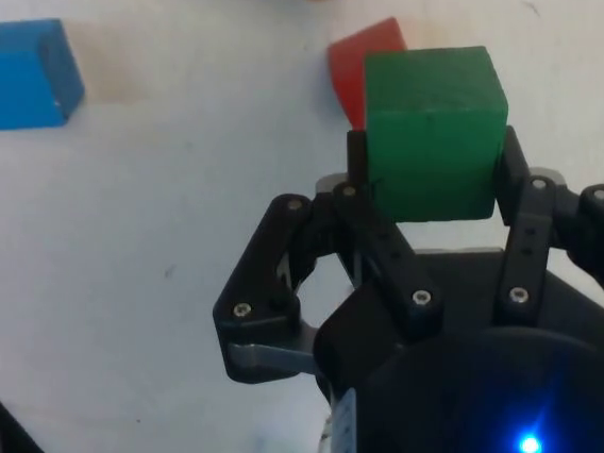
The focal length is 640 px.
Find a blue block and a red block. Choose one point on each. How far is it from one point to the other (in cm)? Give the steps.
Blue block: pixel (37, 72), depth ≈ 38.2 cm
Red block: pixel (345, 70), depth ≈ 39.2 cm
Difference in the image plane ≈ 18.0 cm
Depth difference = 39.2 - 38.2 = 1.0 cm
Total distance = sqrt(difference in the image plane^2 + depth difference^2) = sqrt(18.0^2 + 1.0^2) = 18.0 cm
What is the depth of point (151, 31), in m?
0.419
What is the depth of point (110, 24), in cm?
41.5
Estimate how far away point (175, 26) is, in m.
0.417
